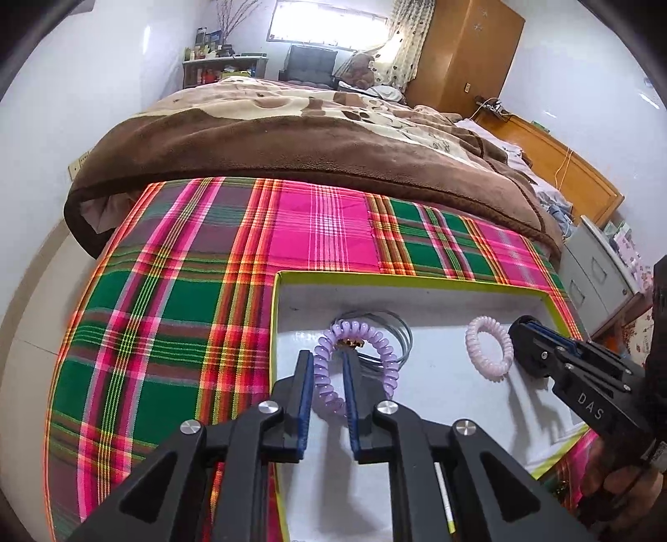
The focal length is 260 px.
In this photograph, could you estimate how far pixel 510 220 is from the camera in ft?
2.064

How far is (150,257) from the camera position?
16.4 centimetres

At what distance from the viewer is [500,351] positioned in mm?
180

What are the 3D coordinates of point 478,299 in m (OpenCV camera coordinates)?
(0.124, 0.006, 0.189)

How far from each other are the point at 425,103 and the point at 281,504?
2561 mm

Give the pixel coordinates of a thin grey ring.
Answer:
[400,334]

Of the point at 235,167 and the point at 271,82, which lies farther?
the point at 271,82

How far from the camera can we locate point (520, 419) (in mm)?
142

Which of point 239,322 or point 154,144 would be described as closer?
point 239,322

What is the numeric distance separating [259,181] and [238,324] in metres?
0.180

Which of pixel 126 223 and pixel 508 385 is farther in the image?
pixel 126 223

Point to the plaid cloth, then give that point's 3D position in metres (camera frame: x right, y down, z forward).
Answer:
[175, 317], at (-0.101, 0.017, 0.144)

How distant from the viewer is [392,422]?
67 millimetres

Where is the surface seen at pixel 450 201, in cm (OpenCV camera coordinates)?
(31.3, -23.4, 58.7)

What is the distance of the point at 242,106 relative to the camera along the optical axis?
1.829 feet

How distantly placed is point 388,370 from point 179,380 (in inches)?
4.77

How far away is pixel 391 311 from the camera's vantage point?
17.7 centimetres

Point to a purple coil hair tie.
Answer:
(388, 355)

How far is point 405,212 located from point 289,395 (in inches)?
10.09

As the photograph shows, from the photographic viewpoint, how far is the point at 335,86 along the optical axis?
1792mm
